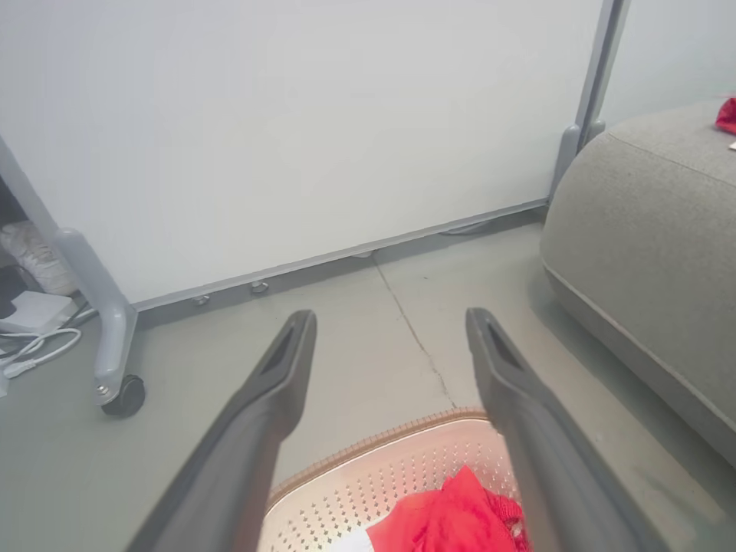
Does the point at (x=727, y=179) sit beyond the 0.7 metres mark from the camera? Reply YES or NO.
NO
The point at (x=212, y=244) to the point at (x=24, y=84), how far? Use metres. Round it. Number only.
0.31
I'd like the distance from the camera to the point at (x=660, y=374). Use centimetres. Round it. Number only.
44
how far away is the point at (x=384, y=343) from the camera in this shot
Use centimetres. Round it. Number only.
68
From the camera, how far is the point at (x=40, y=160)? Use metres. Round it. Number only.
0.53
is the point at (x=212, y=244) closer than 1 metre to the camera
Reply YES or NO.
YES
